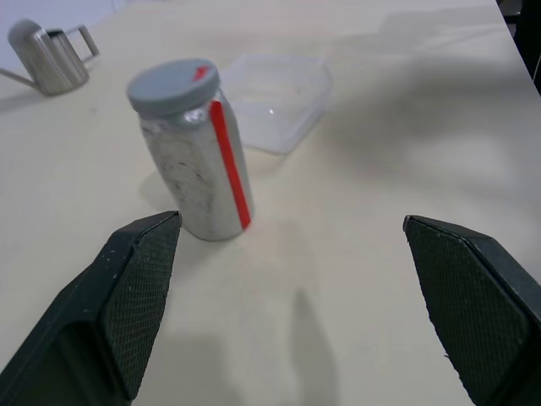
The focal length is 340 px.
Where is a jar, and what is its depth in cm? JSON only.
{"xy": [203, 157], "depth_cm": 19.6}
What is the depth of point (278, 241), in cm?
23.3
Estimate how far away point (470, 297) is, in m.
0.07
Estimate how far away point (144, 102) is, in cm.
17.6
